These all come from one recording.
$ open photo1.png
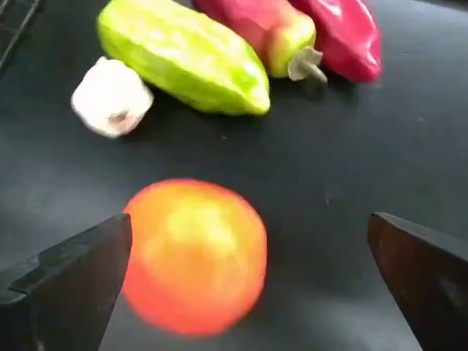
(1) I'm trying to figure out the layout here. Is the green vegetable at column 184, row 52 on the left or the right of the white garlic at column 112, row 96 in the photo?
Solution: Right
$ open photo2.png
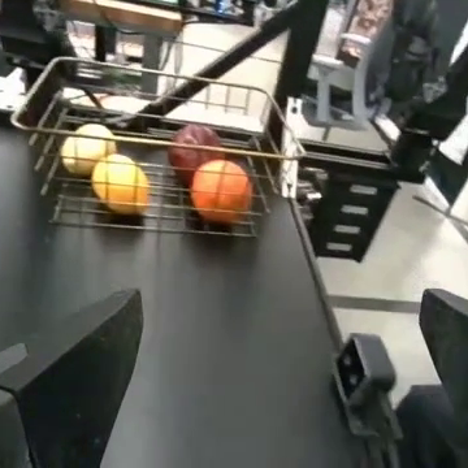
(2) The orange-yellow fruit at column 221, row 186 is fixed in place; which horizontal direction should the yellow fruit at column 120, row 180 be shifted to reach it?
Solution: Right
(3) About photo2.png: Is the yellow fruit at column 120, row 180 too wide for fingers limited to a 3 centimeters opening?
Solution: Yes
